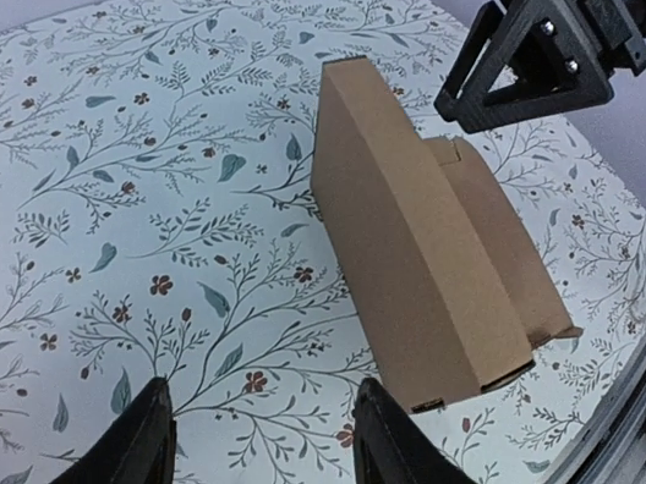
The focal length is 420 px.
How much approach distance remains between the fingertips and the box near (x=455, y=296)?
[1] 0.029 m
[2] 0.043 m
[3] 0.063 m
3
how much do we shift the wrist sideways to center the fingers on the box
[1] left: 0.081 m
[2] right: 0.081 m
2
